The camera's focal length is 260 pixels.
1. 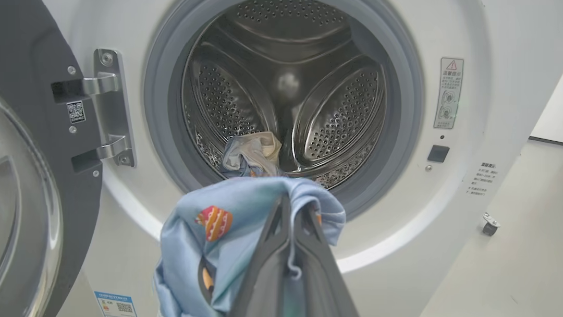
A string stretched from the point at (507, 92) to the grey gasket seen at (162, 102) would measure 40 cm.
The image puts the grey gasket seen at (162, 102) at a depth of 31 cm.
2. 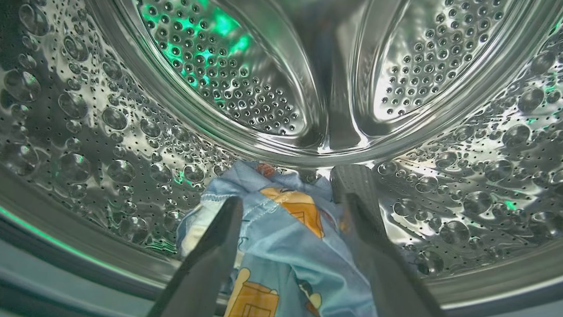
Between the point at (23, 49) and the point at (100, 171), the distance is 11 cm.
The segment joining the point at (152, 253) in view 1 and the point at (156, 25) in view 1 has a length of 32 cm.
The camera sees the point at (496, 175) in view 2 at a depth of 23 cm.
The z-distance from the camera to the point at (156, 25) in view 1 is 27 cm.
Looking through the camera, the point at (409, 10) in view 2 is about 26 cm away.
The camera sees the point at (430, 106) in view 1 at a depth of 30 cm.
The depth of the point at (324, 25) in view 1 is 33 cm.
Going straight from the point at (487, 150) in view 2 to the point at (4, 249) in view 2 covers 37 cm.
